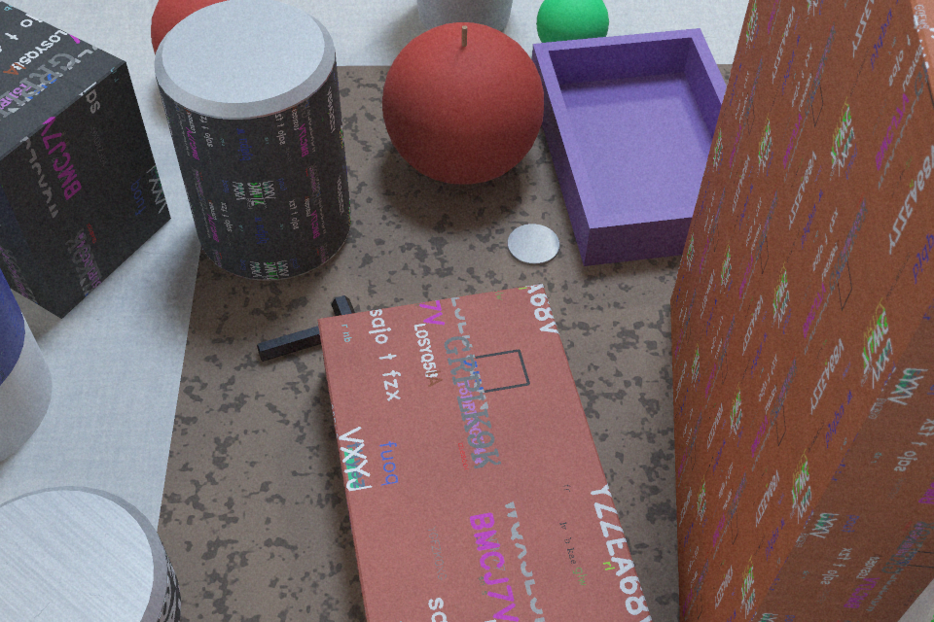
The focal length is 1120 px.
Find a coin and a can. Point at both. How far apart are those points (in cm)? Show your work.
Coin: pixel (533, 244), depth ≈ 53.9 cm
Can: pixel (258, 135), depth ≈ 44.8 cm
Difference across the image ≈ 12.2 cm
Depth difference = 53.9 - 44.8 = 9.1 cm
Straight-line distance = sqrt(difference across the image^2 + depth difference^2) = sqrt(12.2^2 + 9.1^2) = 15.2 cm
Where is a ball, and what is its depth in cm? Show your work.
Location: (571, 19)
Opposite edges: (536, 21), (608, 21)
Apparent span = 608 - 536 = 72 px
Actual span ≈ 3.9 cm
Distance = focal length * actual span / apparent span = 1120 * 3.9 / 72 = 60.7 cm
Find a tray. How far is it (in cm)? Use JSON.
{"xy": [629, 137], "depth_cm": 58.3}
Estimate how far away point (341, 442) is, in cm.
42.8
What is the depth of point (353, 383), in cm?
44.4
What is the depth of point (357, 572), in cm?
43.7
